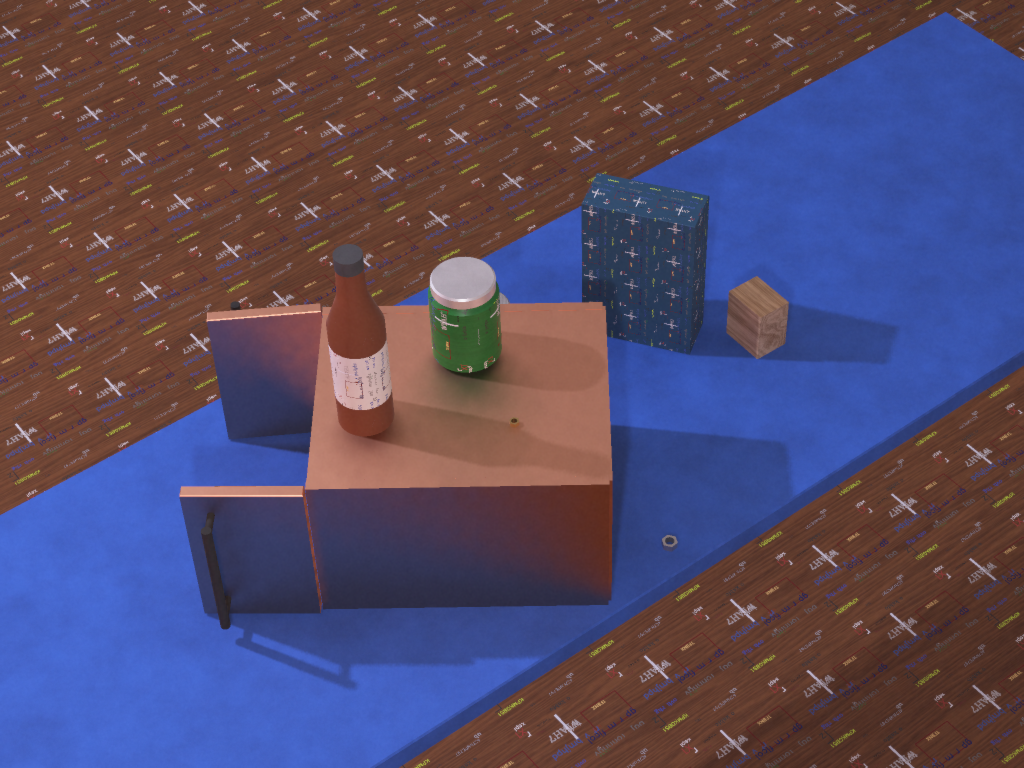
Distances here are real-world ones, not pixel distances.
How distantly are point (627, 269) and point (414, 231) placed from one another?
1464 millimetres

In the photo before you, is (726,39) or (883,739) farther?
(726,39)

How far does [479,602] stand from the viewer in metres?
2.272

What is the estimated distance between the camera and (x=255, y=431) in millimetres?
2454

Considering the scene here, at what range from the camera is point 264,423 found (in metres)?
2.446

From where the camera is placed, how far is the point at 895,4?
14.278ft

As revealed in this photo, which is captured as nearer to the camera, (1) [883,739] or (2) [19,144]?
(1) [883,739]

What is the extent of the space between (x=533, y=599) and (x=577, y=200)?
177.7 cm

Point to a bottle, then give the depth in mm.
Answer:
[358,349], 2098 mm

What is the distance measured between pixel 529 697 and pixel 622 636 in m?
0.183

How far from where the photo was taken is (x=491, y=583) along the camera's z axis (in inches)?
88.53

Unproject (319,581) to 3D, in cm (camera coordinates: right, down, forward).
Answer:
(-20.8, 21.3, 224.7)

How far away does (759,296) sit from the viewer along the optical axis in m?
2.508

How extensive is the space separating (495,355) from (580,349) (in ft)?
0.314

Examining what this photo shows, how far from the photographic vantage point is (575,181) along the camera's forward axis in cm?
398.3

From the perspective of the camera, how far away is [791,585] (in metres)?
3.282

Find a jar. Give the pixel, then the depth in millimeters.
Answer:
(465, 314), 2183 millimeters

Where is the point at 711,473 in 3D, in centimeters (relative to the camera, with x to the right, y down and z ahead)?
(23.1, 10.3, 240.4)

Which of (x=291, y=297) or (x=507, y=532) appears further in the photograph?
(x=291, y=297)
